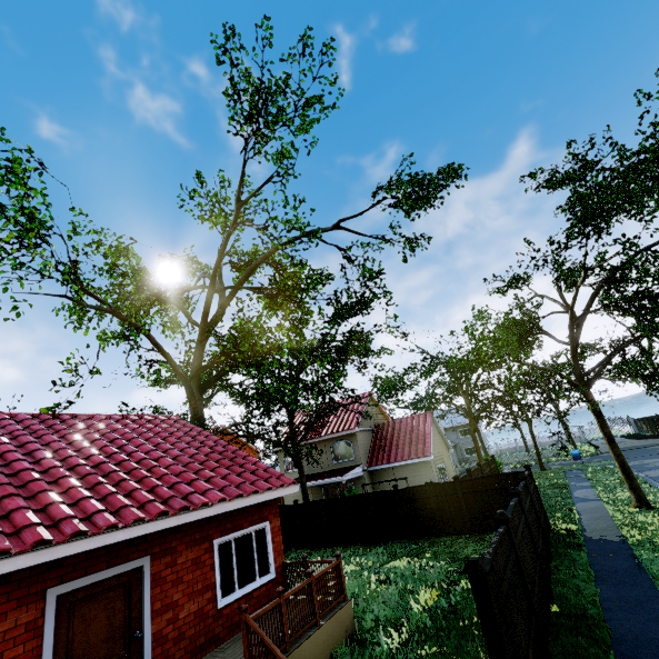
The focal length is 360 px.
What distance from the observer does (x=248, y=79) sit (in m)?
16.1

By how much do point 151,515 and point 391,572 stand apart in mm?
8952

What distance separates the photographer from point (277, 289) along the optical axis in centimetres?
2431

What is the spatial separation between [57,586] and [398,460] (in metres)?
23.4

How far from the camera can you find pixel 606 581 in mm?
9055

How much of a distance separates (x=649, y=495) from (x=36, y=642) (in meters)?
23.2

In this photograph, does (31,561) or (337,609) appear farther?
(337,609)

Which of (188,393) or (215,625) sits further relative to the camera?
(188,393)

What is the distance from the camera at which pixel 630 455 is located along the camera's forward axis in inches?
1279

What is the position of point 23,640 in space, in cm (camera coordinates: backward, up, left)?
(-529, -470, 461)

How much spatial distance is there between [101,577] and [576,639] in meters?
9.07

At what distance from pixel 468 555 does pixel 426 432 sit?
14948mm

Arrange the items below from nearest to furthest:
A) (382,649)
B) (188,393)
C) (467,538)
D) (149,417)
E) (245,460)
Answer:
1. (382,649)
2. (245,460)
3. (149,417)
4. (467,538)
5. (188,393)

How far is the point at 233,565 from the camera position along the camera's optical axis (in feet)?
28.5

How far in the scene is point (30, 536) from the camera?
5.37 metres

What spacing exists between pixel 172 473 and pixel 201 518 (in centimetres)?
138

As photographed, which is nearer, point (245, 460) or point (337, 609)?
point (337, 609)

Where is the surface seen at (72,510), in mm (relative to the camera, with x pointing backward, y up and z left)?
(-6399, -3286, 4640)

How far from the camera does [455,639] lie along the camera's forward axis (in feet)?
24.5

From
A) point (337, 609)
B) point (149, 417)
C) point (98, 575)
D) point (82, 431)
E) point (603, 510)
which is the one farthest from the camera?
point (603, 510)

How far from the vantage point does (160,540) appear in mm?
7436

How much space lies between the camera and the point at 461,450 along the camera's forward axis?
57.4 m

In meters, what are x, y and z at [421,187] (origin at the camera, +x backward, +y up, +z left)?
(-23.58, 9.31, -6.08)
